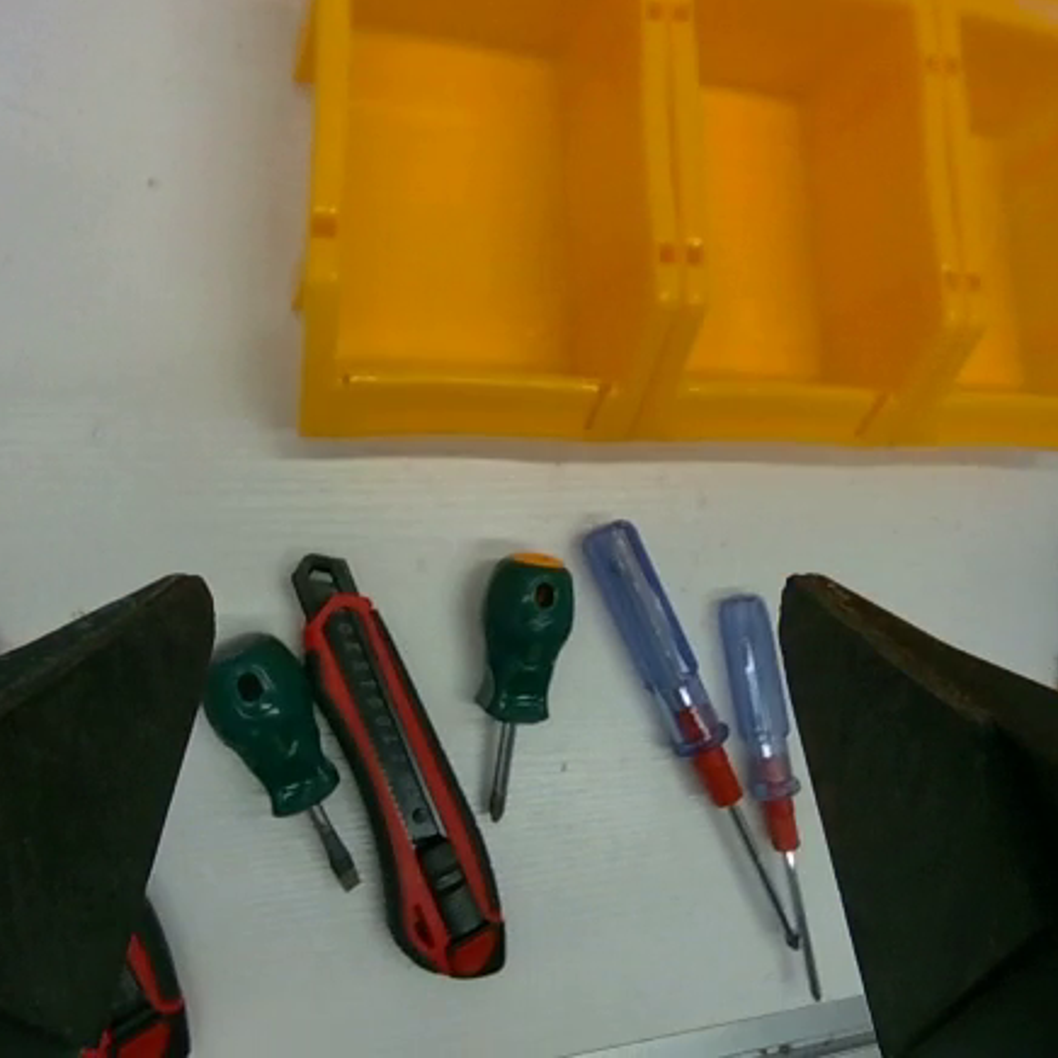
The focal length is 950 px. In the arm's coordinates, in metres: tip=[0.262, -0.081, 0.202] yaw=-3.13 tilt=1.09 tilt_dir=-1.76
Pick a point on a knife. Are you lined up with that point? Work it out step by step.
Knife: at (391, 765)
Where the gripper would land if lowered vertically: (325, 623)
Gap right in the picture ≈ 0.023 m
Gap up in the picture ≈ -0.048 m
Picture right, in the arm's axes = (cos(yaw), sin(yaw)) = (cos(-3.13), sin(-3.13)) = (-1.000, -0.012)
Picture up, in the arm's axes = (-sin(yaw), cos(yaw)) = (0.012, -1.000)
Move = gap right × picture right + gap up × picture up = 0.023 × (-1.000, -0.012) + (-0.048) × (0.012, -1.000) = (-0.024, 0.048) m
Goal = tip + move = (0.262, -0.081) + (-0.024, 0.048) = (0.238, -0.033) m
Length of the move = √((-0.024)² + 0.048²) = 0.054 m
Lined up (within 0.02 m)? 0.054 ≥ 0.02, so no
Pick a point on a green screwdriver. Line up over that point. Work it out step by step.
Green screwdriver: at (525, 646)
Where the gripper would land if lowered vertically: (325, 623)
Gap right in the picture ≈ 0.068 m
Gap up in the picture ≈ -0.008 m
Picture right, in the arm's axes = (cos(yaw), sin(yaw)) = (cos(-3.13), sin(-3.13)) = (-1.000, -0.012)
Picture up, in the arm's axes = (-sin(yaw), cos(yaw)) = (0.012, -1.000)
Move = gap right × picture right + gap up × picture up = 0.068 × (-1.000, -0.012) + (-0.008) × (0.012, -1.000) = (-0.068, 0.007) m
Goal = tip + move = (0.262, -0.081) + (-0.068, 0.007) = (0.194, -0.074) m
Length of the move = √((-0.068)² + 0.007²) = 0.068 m
Lined up to begin with (within 0.02 m)? 0.068 ≥ 0.02, so no
